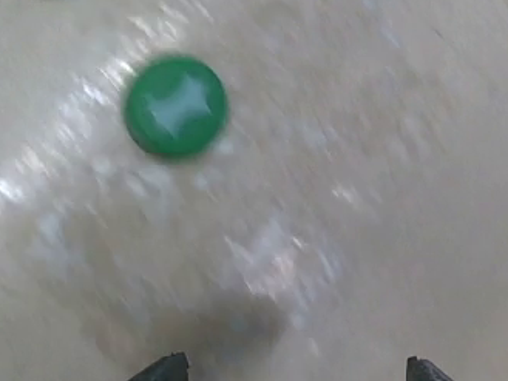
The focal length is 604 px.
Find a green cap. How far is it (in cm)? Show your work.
Position in the image: (176, 107)
Edge pixels: (138, 143), (212, 69)
Size in pixels = √((212 - 138)² + (143 - 69)²) = 105 px
Actual size ≈ 3.0 cm
Depth = focal length × actual size / size in pixels = 604 × 3.0 / 105 = 17.3 cm
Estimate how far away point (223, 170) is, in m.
0.19
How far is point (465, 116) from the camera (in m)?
0.22
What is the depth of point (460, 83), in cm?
21.9
